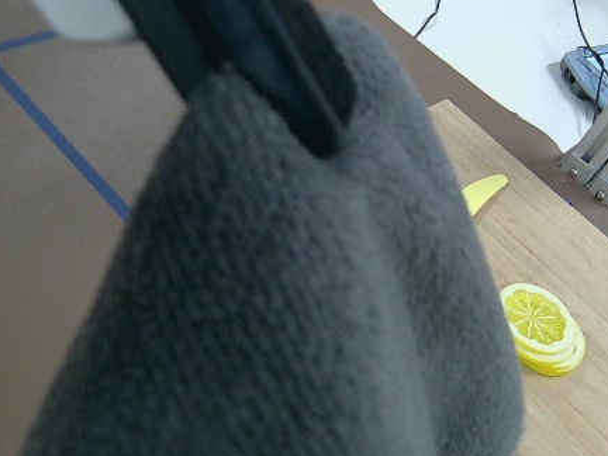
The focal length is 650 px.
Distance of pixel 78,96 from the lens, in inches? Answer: 21 inches
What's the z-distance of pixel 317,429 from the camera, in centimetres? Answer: 9 centimetres
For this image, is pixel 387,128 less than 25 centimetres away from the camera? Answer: yep
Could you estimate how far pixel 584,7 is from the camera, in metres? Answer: 1.14 metres
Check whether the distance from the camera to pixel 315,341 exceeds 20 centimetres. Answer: nope
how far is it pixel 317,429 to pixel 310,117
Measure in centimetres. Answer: 4 centimetres
